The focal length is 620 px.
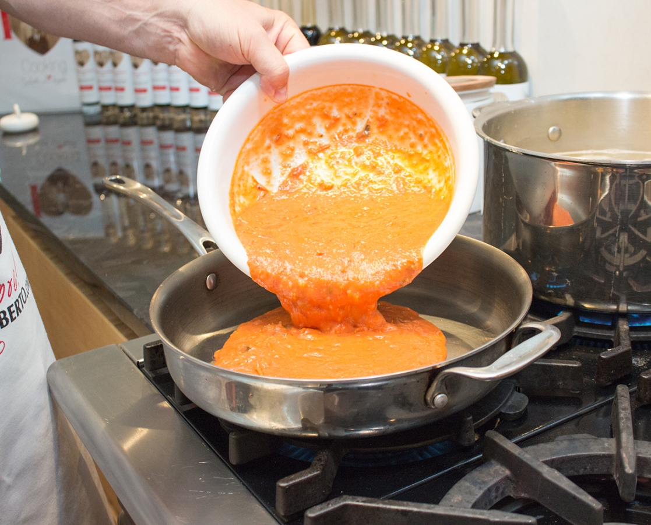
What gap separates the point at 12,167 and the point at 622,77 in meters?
1.51

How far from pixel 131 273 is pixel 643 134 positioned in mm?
806

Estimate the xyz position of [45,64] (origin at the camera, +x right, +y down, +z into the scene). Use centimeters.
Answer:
(-109, -77, 240)

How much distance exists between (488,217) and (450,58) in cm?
64

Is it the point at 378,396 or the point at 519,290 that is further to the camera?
the point at 519,290

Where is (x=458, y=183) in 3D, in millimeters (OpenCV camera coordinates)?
(148, -88, 690)

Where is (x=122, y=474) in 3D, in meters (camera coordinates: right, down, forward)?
(-0.19, 0.20, 0.57)

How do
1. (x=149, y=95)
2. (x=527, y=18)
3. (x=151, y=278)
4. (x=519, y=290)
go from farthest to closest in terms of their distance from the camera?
1. (x=149, y=95)
2. (x=527, y=18)
3. (x=151, y=278)
4. (x=519, y=290)

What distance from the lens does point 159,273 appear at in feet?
3.35

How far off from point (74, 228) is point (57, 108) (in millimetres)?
1487

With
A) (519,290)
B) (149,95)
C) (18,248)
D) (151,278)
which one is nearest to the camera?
(519,290)

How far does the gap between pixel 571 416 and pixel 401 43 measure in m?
1.11

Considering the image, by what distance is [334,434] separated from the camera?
0.51 m

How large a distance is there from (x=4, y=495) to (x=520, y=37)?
3.90ft

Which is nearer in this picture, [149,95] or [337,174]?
[337,174]

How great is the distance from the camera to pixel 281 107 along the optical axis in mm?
769

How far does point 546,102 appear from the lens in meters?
0.87

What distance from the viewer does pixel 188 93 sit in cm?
200

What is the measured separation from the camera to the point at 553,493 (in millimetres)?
466

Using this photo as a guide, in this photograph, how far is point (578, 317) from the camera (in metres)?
0.76

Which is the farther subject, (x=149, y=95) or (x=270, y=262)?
(x=149, y=95)

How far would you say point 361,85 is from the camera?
2.47ft

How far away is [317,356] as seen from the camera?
663mm
